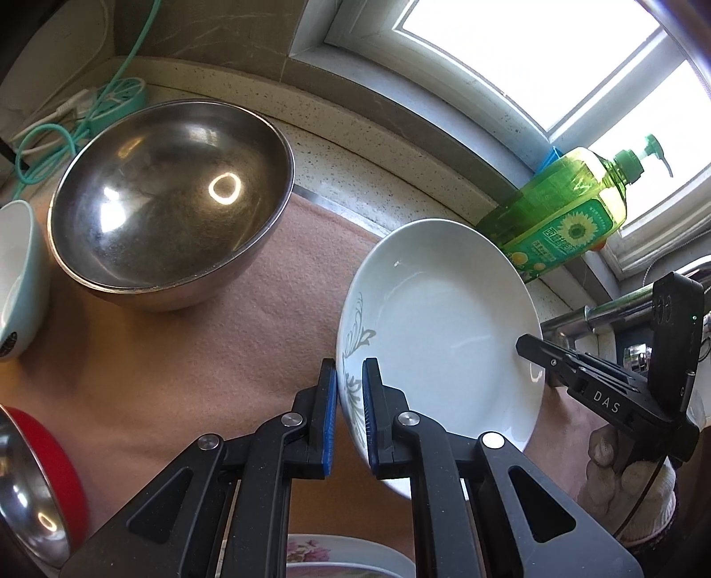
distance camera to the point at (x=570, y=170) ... 18.2 cm
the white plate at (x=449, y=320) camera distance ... 17.9 cm
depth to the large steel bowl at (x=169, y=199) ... 13.6 cm
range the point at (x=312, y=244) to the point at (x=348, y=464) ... 15.9 cm
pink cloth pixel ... (x=213, y=355)
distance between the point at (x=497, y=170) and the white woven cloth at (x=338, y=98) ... not in frame
